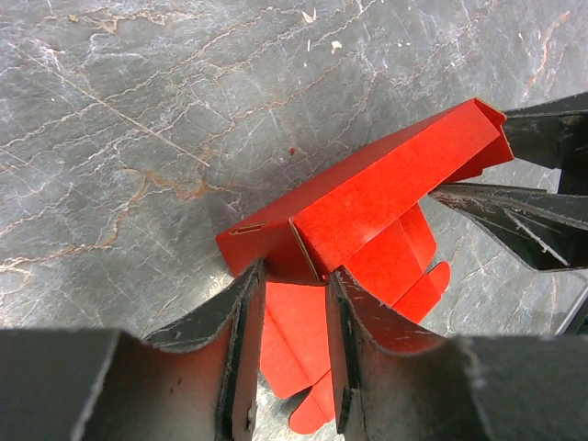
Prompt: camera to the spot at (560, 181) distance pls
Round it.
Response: 22cm.

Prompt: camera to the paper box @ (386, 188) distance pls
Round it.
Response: 14cm.

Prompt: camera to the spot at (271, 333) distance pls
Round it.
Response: 20cm.

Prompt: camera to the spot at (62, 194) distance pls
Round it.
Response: 15cm.

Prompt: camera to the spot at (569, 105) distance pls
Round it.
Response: 18cm.

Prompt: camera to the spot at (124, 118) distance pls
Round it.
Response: 16cm.

